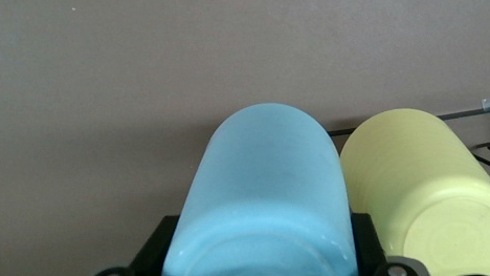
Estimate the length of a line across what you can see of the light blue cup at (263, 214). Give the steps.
True span ≈ 5.3 cm
Edge pixels: (181, 214), (349, 214)
Span in pixels = 349 - 181 = 168 px
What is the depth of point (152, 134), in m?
0.322
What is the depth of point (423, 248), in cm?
16.5
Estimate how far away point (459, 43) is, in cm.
32.2
